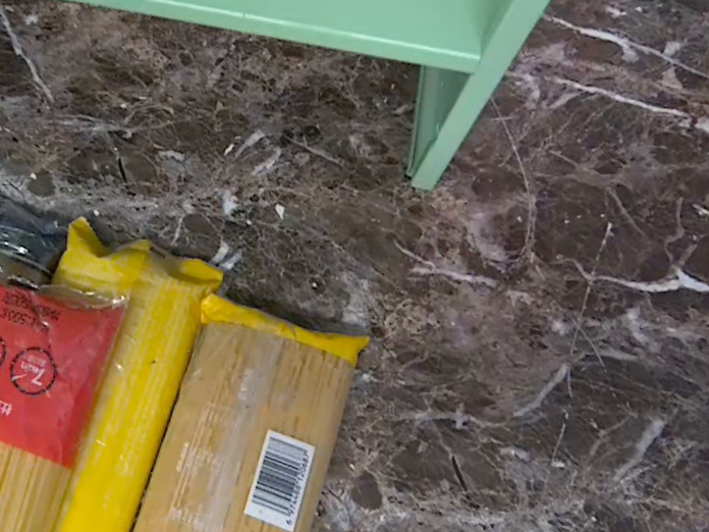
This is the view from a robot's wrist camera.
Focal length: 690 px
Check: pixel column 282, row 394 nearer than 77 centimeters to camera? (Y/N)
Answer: Y
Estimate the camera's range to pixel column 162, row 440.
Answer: 33.9 centimeters
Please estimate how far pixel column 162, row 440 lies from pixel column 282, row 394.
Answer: 6.6 centimeters
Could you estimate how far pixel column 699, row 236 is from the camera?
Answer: 45.0 centimeters
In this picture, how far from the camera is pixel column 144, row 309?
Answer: 34.6 centimeters
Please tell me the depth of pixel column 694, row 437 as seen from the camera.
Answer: 40.6 centimeters
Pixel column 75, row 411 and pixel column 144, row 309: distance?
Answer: 6.3 centimeters
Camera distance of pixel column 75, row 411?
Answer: 30.4 centimeters
